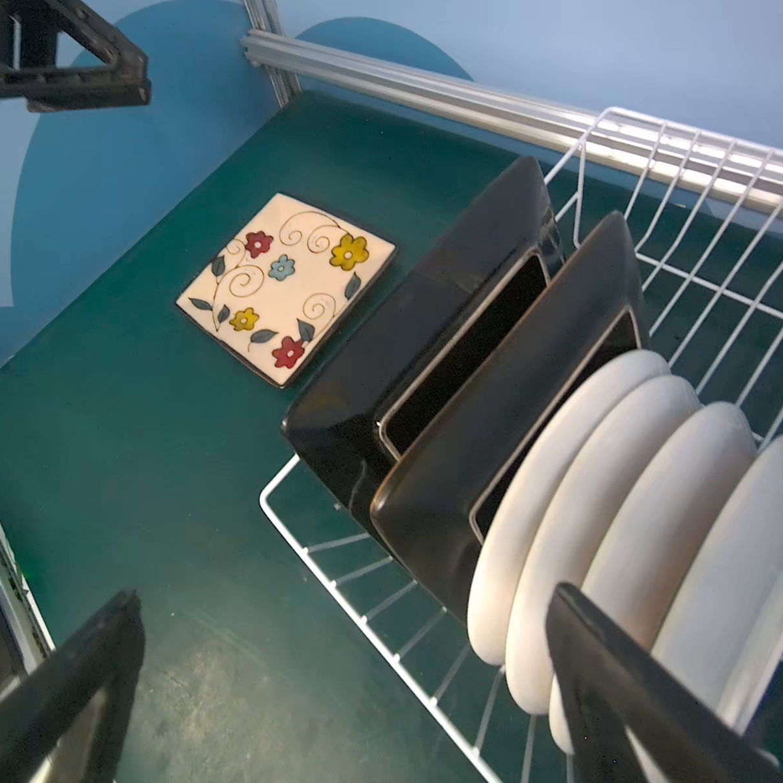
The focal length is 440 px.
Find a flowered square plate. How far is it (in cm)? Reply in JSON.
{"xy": [281, 284], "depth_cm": 53.7}
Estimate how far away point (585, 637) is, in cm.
7.5
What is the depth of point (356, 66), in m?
0.600
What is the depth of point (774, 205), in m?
0.365
